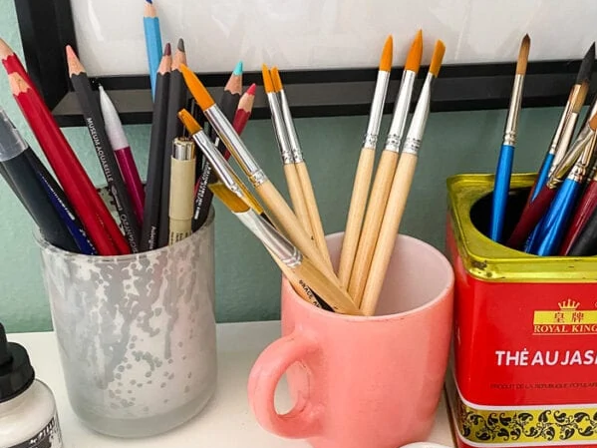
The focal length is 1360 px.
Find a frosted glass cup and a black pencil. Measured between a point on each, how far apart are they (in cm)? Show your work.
Frosted glass cup: at (136, 334), depth ≈ 64.2 cm
Black pencil: at (103, 149), depth ≈ 64.2 cm
Offset across the image ≈ 8.9 cm
Depth offset = 64.2 - 64.2 = 0.0 cm
Distance = √(offset across the image² + depth offset²) = √(8.9² + 0.0²) = 8.9 cm
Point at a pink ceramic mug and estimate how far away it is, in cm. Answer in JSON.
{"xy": [363, 361], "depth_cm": 62.9}
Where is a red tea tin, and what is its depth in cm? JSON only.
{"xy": [547, 340], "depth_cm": 64.2}
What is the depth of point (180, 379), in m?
0.667
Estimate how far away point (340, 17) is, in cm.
68.9
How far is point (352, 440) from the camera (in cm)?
65.0
